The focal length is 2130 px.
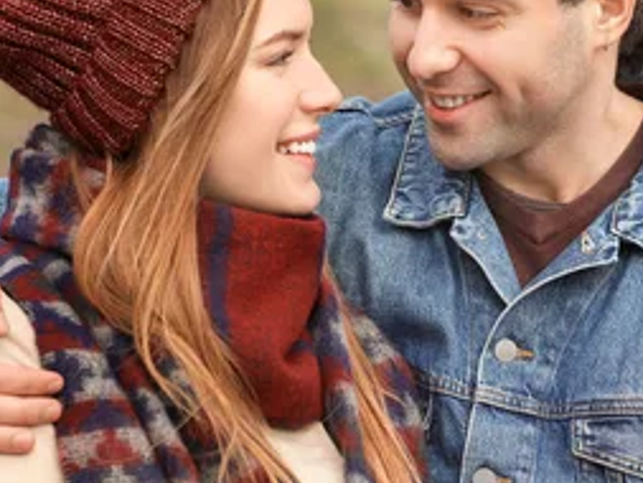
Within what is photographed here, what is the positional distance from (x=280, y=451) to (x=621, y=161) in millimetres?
775

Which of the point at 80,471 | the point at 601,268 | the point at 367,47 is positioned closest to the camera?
the point at 80,471

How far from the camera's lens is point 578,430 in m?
3.00

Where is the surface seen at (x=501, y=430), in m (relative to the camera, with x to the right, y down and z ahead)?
(0.26, 0.27, 3.02)

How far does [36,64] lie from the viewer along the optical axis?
8.76ft

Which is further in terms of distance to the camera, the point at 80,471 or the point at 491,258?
the point at 491,258

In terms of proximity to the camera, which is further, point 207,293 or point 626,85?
point 626,85

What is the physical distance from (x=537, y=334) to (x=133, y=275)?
0.70 m

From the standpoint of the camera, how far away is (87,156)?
8.96ft

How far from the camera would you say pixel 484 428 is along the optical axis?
302 cm

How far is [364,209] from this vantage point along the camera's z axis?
10.5 ft

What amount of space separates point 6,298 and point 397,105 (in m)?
0.96

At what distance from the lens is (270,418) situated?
2.74 meters

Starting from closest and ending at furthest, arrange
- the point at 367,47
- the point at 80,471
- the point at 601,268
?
the point at 80,471
the point at 601,268
the point at 367,47

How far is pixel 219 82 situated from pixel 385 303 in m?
0.59

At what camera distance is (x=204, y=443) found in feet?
8.68

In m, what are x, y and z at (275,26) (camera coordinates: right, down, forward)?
(-0.06, -0.27, 2.71)

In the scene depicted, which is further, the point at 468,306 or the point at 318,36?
the point at 318,36

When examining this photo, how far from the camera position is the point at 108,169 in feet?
8.83

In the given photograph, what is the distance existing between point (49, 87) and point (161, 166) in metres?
0.17

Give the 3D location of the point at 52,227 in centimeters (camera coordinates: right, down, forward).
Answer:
(-33, -2, 266)

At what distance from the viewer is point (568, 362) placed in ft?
9.95

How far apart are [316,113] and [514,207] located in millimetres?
506
